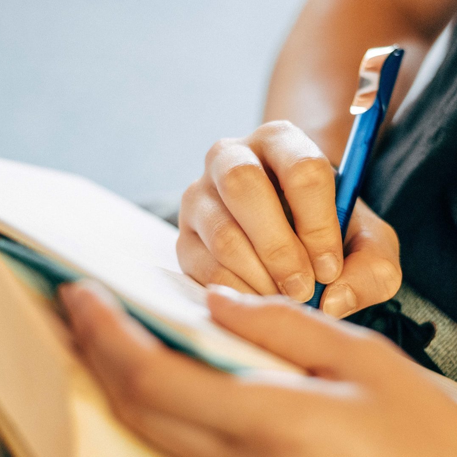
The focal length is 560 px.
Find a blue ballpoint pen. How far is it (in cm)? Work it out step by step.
Position in the image: (362, 131)
Opposite edges: (315, 306), (386, 48)
Size in pixels = sqrt((386 - 315)**2 + (306 - 48)**2) = 268 px
True size ~ 11.3 cm
Distance from the camera = focal length * true size / size in pixels = 560 * 11.3 / 268 = 23.6 cm
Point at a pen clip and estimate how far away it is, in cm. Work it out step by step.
Position in the image: (376, 77)
Opposite edges: (357, 114), (393, 45)
Size in pixels = sqrt((393 - 357)**2 + (114 - 45)**2) = 78 px
True size ~ 3.3 cm
Distance from the camera = focal length * true size / size in pixels = 560 * 3.3 / 78 = 23.7 cm
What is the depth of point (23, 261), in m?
0.137
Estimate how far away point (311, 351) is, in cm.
14.1
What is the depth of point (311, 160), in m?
0.217
